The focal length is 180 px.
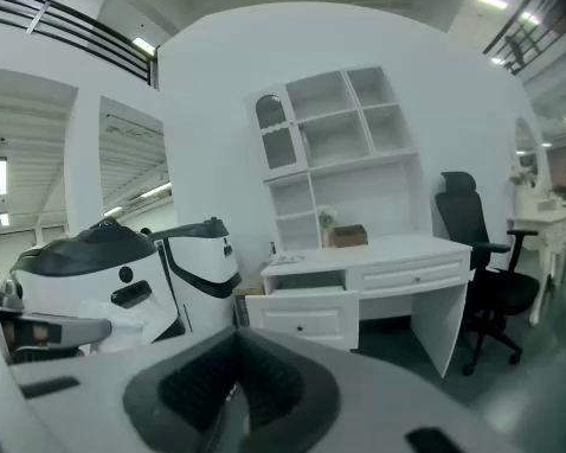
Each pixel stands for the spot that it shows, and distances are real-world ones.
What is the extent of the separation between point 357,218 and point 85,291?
1.471 m

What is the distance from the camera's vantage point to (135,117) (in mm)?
1282

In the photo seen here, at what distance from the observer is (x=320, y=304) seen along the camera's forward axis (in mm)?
545

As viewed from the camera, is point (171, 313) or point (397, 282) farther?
point (397, 282)

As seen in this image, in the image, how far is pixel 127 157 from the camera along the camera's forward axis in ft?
6.759

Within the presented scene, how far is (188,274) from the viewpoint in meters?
0.902

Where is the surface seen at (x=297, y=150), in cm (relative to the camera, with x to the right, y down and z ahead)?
(10.0, -46.8, 108.2)

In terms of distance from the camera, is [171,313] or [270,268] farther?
[270,268]

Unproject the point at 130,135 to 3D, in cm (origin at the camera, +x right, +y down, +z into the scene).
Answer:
(-187.8, -124.0, 167.0)

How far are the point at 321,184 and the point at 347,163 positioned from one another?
0.288 metres

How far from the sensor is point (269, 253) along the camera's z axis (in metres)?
1.435

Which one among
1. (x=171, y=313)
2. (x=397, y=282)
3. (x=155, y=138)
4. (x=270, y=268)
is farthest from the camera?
(x=155, y=138)

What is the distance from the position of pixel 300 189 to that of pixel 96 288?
1.284 meters

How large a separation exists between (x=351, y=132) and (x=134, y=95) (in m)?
1.975

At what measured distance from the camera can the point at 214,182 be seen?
1.473 meters

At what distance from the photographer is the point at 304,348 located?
7.8 cm

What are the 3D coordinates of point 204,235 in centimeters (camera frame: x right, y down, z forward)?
(-46.5, 4.9, 99.1)

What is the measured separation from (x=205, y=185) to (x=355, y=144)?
49.65 inches

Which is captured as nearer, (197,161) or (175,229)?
(175,229)

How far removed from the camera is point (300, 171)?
3.579 feet

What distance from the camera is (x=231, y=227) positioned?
4.852 feet

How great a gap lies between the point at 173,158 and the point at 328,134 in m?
1.443

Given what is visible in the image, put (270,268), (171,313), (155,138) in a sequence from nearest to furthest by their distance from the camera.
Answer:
(171,313) → (270,268) → (155,138)
